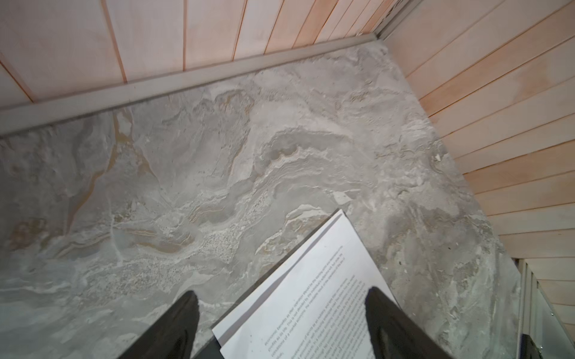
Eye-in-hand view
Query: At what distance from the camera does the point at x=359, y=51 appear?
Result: 18.0 inches
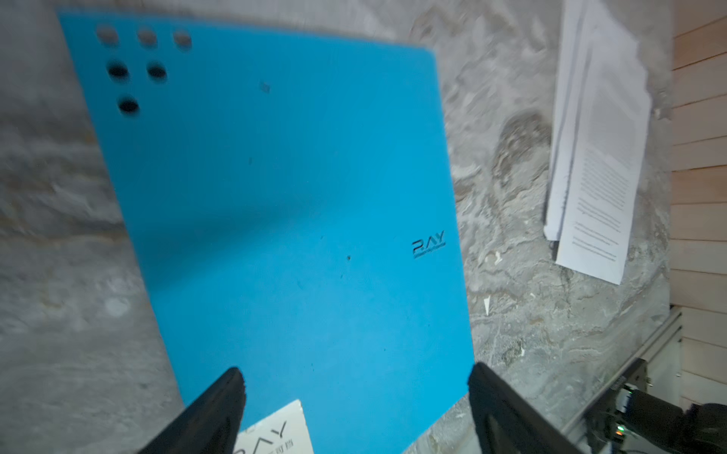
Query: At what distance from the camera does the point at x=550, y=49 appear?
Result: 11.8 inches
